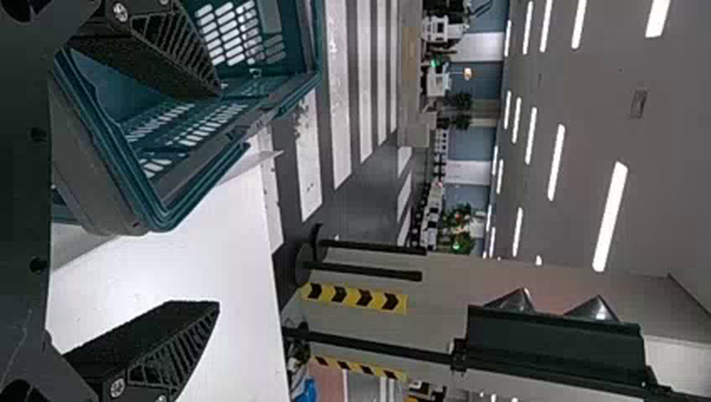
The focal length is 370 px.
Camera-to-spot at (470, 106) range? Answer in metres. No need to be exact.

13.3 meters

Camera-to-crate at (175, 208) range? Answer in metres. No need to be exact.

0.2 meters

Camera-to-spot at (180, 139) range? Answer in metres. No need to be exact.

0.3 meters

Camera-to-spot at (302, 86) range? Answer in metres. No need to be exact.

0.4 meters

Camera-to-spot at (708, 136) range? Answer in metres. No need to be exact.

2.4 meters

Camera-to-spot at (648, 206) range? Answer in metres. No need to be exact.

3.1 meters

Is the spot at (525, 240) less than 20 meters out from the lens? (yes/no)

yes

Depth of the spot at (503, 154) from the viewer? Answer in metres. No need to be exact.

11.7 meters

